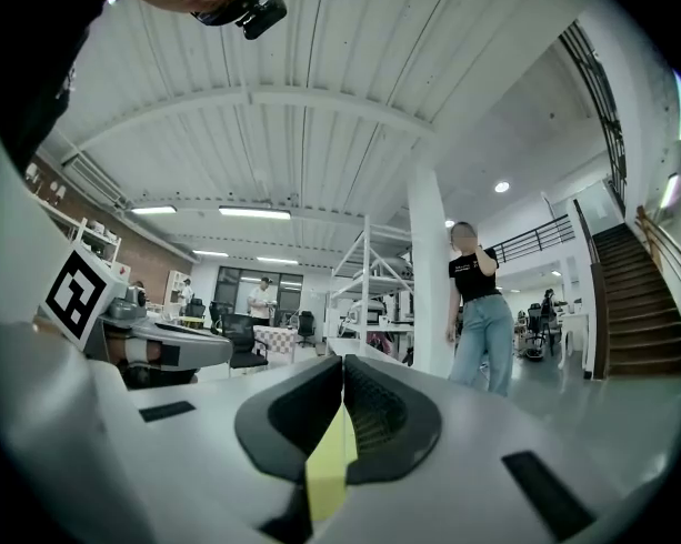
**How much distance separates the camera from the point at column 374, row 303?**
162 cm

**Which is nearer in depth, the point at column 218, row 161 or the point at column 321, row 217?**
the point at column 218, row 161

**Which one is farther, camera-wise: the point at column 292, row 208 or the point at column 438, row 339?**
the point at column 292, row 208

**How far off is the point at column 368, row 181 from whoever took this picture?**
211 cm

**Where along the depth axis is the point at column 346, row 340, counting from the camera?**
288 cm

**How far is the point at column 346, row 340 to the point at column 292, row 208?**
252 cm

